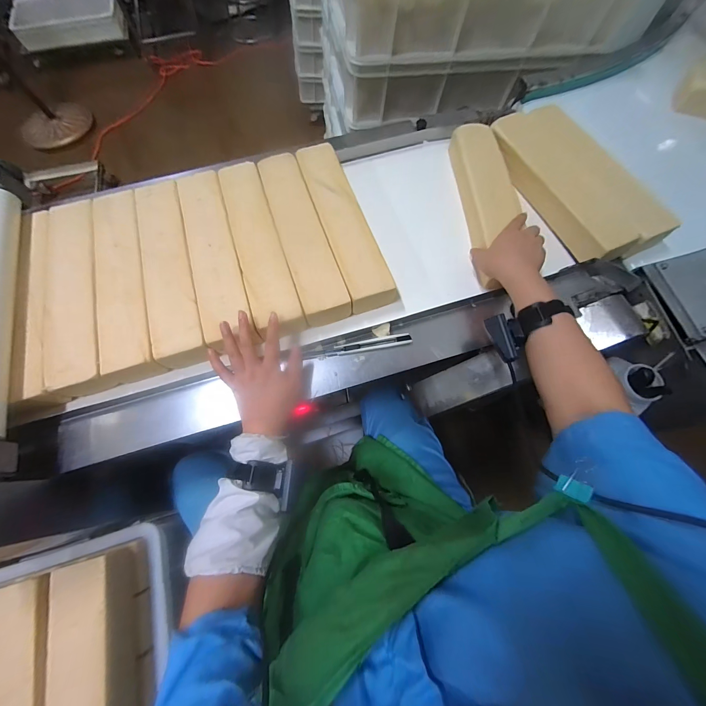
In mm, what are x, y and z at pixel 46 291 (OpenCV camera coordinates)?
(-485, -97, 485)

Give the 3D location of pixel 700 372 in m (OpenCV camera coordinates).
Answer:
(0.564, 0.031, 0.497)

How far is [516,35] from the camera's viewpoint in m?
0.648

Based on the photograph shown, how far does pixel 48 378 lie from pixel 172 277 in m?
0.219

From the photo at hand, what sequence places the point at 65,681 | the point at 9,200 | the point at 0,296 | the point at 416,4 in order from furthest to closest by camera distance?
the point at 416,4
the point at 9,200
the point at 0,296
the point at 65,681

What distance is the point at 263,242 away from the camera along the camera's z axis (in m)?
0.519

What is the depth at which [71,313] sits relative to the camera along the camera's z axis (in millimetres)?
468

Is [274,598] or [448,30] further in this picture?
[448,30]

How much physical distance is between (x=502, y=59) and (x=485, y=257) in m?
0.559

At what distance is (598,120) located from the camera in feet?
3.011

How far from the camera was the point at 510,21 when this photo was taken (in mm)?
625

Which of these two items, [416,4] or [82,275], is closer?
[82,275]

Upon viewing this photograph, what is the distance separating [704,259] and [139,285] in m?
0.930

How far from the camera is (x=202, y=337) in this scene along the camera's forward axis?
456mm

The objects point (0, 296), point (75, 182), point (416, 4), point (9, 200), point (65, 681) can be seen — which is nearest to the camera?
point (65, 681)

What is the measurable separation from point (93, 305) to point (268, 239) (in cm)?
28.8

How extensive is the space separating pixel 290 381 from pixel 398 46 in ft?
2.406

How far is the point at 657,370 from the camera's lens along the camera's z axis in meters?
0.504

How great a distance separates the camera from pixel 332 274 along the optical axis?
0.498 m

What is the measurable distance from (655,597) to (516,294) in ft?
1.136

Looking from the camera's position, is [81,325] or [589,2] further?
[589,2]

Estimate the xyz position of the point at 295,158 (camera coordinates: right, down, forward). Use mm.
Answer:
(-110, -370, 583)

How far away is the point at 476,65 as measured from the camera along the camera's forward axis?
694 mm
